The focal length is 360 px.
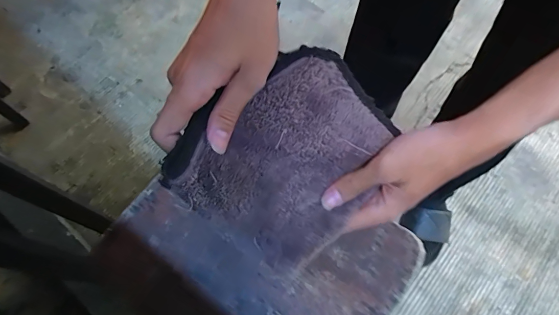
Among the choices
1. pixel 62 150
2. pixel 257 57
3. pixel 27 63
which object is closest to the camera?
pixel 257 57

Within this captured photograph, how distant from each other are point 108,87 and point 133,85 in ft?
0.252

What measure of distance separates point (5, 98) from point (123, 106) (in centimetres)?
36.1

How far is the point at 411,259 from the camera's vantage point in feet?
1.253

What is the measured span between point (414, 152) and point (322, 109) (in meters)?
0.076

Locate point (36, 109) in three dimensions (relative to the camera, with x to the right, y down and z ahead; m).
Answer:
(-0.709, -0.141, 1.033)

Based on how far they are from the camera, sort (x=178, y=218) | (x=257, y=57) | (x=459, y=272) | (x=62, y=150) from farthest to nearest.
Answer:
(x=62, y=150)
(x=459, y=272)
(x=178, y=218)
(x=257, y=57)

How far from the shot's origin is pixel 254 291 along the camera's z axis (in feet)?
1.224

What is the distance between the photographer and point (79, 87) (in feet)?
3.509

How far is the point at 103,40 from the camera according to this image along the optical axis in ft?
3.769

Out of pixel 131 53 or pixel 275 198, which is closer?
pixel 275 198

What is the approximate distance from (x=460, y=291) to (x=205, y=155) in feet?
2.734

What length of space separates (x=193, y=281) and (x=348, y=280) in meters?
0.164

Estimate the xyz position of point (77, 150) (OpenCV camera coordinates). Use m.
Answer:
(-0.561, -0.021, 0.986)

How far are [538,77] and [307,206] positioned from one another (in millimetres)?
191

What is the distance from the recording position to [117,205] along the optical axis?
2.967 feet

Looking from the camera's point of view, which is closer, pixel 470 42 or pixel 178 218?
pixel 178 218

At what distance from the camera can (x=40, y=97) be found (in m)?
1.049

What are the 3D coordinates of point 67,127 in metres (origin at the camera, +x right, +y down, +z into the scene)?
(-0.602, -0.085, 1.007)

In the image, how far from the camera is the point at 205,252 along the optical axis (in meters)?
0.388

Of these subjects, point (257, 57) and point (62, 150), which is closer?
point (257, 57)

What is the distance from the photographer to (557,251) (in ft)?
2.930

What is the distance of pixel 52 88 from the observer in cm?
106.5
